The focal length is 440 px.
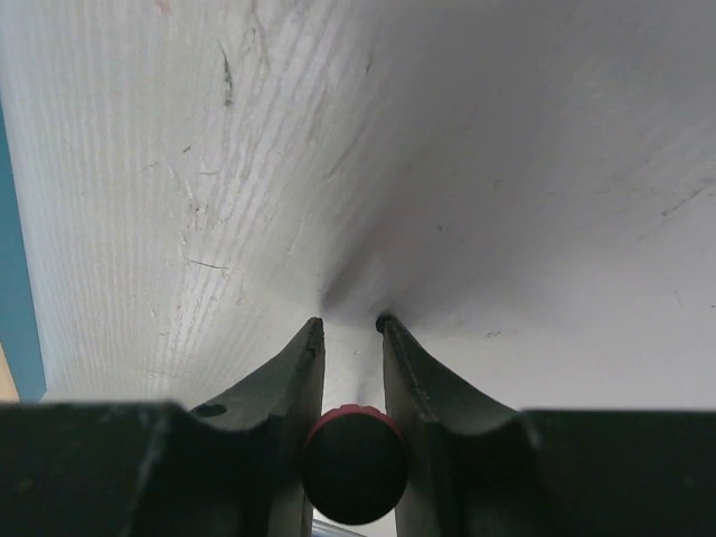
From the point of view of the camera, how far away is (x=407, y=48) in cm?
8.4

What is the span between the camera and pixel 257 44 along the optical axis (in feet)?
0.289

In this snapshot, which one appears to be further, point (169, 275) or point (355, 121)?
point (169, 275)

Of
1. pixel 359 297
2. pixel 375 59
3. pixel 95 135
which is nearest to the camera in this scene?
pixel 375 59

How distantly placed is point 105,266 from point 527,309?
0.148 m

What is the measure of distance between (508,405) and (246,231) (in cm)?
12.5

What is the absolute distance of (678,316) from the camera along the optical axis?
12.2cm

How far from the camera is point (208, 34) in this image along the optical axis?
8.8 cm

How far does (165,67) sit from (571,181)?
0.094 meters

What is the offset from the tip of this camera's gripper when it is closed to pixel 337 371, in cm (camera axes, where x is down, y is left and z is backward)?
(2.4, 0.8, -3.7)

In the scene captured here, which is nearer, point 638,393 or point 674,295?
point 674,295

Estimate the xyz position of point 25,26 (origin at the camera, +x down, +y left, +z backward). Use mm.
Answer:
(-54, 72, -94)

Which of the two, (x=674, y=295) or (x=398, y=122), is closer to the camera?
(x=398, y=122)

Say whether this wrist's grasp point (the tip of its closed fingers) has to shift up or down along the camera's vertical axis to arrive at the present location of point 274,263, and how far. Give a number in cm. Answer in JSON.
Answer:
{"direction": "up", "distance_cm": 2.1}

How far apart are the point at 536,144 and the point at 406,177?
3.0 centimetres

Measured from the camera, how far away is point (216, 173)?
11.6 cm

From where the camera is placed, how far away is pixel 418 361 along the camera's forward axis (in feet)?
0.337

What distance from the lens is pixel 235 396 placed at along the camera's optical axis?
8.2 centimetres

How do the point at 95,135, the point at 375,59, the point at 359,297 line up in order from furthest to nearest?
the point at 359,297
the point at 95,135
the point at 375,59

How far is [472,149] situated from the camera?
0.317 ft

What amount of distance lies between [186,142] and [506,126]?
0.077 meters

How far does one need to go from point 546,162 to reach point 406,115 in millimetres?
32

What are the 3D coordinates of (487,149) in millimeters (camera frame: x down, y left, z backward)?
(-28, -28, -96)

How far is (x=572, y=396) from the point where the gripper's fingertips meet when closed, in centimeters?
8.9

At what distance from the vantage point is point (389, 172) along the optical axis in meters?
0.106

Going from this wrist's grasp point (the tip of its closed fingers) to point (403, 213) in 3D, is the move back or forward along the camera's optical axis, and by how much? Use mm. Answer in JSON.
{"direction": "back", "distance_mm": 35}

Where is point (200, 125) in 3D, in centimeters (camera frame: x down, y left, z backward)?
(-3.6, 3.9, -10.6)
